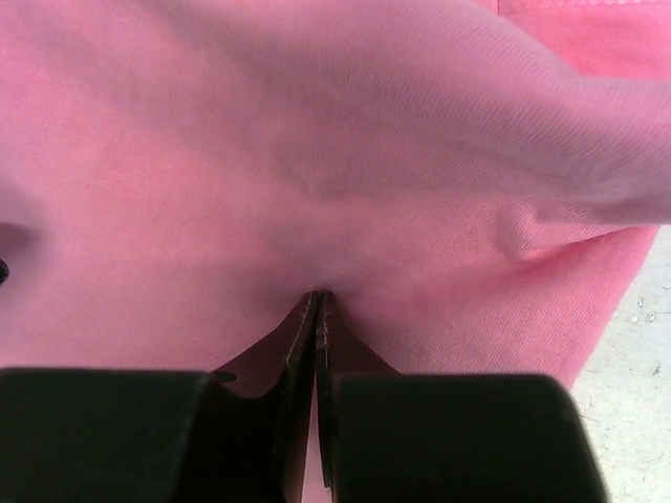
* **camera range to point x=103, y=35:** 11.4 cm
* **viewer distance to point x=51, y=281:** 13.5 cm
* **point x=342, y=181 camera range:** 12.2 cm
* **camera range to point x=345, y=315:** 14.1 cm
